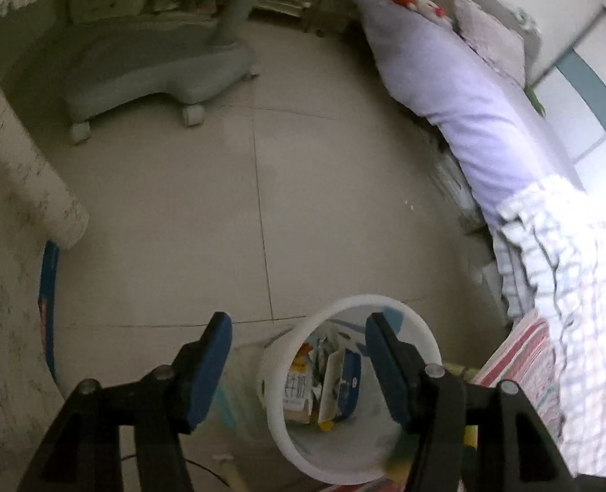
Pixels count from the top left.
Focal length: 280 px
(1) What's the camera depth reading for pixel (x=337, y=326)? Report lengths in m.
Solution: 0.32
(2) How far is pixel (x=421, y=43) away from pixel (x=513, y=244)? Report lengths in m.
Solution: 0.73
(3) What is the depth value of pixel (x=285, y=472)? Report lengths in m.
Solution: 0.38
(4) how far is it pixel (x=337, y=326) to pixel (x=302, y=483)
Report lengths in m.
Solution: 0.36
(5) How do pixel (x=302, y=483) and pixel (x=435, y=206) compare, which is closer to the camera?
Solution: pixel (x=302, y=483)
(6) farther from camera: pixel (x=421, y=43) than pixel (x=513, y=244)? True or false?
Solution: true
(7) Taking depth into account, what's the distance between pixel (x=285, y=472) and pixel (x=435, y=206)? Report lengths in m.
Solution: 0.86
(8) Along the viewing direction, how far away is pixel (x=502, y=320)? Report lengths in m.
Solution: 0.76
